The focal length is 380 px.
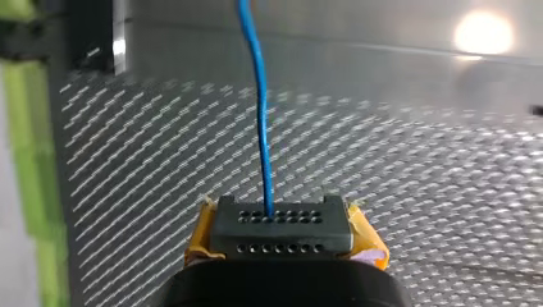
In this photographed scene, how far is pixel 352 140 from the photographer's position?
39.7cm

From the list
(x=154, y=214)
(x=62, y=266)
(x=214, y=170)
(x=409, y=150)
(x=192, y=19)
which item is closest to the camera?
(x=192, y=19)

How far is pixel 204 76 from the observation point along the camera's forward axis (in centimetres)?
38.8

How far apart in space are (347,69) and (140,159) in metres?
0.243

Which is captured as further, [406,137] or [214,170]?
[214,170]

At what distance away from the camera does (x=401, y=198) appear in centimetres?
41.8

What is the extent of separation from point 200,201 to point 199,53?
0.542 ft

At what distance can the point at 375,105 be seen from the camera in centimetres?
38.1

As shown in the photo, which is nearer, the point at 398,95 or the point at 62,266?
the point at 398,95

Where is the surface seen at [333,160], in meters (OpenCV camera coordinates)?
(0.064, -0.004, 0.409)

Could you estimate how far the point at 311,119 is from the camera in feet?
1.291

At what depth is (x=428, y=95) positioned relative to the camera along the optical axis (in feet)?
1.223

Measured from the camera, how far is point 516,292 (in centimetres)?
44.9

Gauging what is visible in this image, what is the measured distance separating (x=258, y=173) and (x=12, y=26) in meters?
0.290

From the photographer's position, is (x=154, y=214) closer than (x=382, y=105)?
No

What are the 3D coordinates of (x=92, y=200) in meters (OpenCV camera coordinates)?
(-0.213, 0.042, 0.456)

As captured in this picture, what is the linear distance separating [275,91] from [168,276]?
0.901 ft

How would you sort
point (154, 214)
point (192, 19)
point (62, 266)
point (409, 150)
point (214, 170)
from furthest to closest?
1. point (62, 266)
2. point (154, 214)
3. point (214, 170)
4. point (409, 150)
5. point (192, 19)

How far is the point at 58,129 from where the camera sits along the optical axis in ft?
1.399

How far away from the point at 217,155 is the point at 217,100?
6.1 cm

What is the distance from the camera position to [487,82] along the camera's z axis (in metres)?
0.363

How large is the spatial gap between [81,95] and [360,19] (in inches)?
11.56

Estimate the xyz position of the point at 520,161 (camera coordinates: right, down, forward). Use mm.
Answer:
(249, -3, 389)
